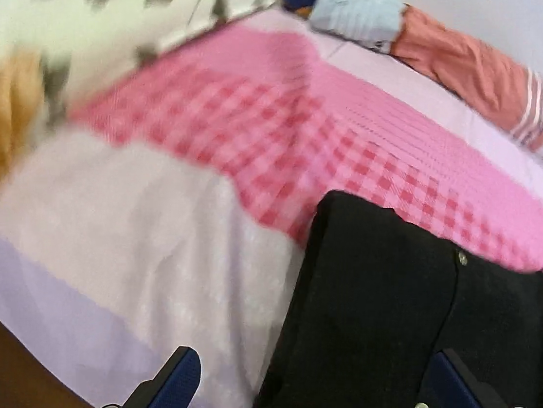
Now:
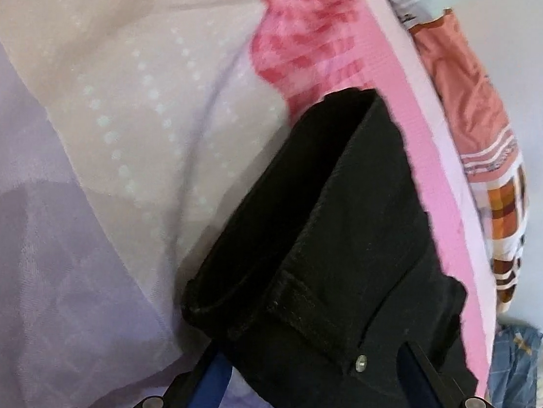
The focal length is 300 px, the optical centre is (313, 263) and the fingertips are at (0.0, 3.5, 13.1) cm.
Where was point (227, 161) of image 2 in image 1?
[263, 304]
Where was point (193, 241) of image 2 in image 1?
[259, 367]
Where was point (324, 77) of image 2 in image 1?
[312, 186]
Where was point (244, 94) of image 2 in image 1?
[255, 247]
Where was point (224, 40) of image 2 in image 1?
[222, 217]
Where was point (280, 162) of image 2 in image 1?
[299, 286]
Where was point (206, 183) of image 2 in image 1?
[254, 328]
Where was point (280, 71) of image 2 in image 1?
[274, 210]
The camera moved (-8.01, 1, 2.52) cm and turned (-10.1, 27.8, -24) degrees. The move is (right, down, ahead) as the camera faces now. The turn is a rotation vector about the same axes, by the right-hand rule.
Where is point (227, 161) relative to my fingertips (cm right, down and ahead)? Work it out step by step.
Match in image 1: (263, 304)
Lens distortion: small
Without the rotation = (263, 304) rotated by (10.1, -27.8, 24) degrees = (85, 189)
Disparity in x = 85 - 227 = -142 px
Pixels from centre = 85 - 313 = -228 px
Depth = (focal length · move right - pixels from centre · move ahead) / disparity = (300 · (-8.01) - (-228) · 2.52) / (-142) = (-2403 - (-574.56)) / (-142) = -1828.44 / (-142) = 12.9 cm
Right of the camera ≈ -3.9 cm
Down from the camera ≈ -4.7 cm
From the fingertips = (right, down, depth) - fingertips = (-3.9, -4.7, 12.9) - (0.0, 3.5, 13.1) = (-3.9, -8.2, -0.2) cm
Between the fingers? no
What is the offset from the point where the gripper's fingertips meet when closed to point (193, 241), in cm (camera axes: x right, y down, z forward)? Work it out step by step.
Match in image 1: (259, 367)
Lens distortion: small
Without the rotation = (259, 367) rotated by (10.1, -27.8, 24) degrees = (50, 259)
Disparity in x = 50 - 193 = -143 px
Pixels from centre = 50 - 313 = -263 px
Depth = (focal length · move right - pixels from centre · move ahead) / disparity = (300 · (-8.01) - (-263) · 2.52) / (-143) = (-2403 - (-662.76)) / (-143) = -1740.24 / (-143) = 12.2 cm
Right of the camera ≈ -5.2 cm
Down from the camera ≈ -0.9 cm
From the fingertips = (right, down, depth) - fingertips = (-5.2, -0.9, 12.2) - (0.0, 3.5, 13.1) = (-5.2, -4.4, -0.9) cm
Between the fingers? no
